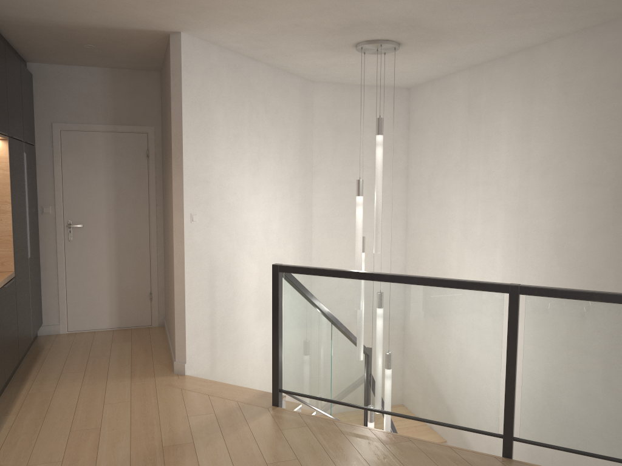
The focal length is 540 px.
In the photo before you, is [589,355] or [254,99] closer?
[589,355]

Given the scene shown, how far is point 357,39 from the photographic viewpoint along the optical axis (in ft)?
14.0

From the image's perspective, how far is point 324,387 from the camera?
11.8 ft

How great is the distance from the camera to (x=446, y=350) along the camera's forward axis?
3.21 m

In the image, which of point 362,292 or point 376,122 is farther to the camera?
point 376,122

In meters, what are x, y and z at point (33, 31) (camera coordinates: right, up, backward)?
(-2.12, 1.54, -4.12)

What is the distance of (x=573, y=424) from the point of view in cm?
292

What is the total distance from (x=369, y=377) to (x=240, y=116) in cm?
264

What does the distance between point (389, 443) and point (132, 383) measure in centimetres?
208

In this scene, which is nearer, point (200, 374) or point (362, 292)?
point (362, 292)

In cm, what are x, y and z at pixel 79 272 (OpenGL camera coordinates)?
(-237, -40, -552)

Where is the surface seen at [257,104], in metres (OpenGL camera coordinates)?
(-0.51, 1.22, -5.10)

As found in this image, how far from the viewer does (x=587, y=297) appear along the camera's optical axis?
9.26 ft

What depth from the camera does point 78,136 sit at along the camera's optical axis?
540cm

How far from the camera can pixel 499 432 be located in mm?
5026

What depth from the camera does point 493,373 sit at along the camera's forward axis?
10.2 ft

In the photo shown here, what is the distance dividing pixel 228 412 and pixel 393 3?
2.90 metres

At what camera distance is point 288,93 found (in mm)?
5628

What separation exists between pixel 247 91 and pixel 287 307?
2.25 m

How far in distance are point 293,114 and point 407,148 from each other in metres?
1.61

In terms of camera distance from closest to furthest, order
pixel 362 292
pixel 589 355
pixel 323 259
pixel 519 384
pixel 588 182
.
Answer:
pixel 589 355, pixel 362 292, pixel 588 182, pixel 519 384, pixel 323 259

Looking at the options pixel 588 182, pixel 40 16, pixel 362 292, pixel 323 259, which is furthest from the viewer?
pixel 323 259

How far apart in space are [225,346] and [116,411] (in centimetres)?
130
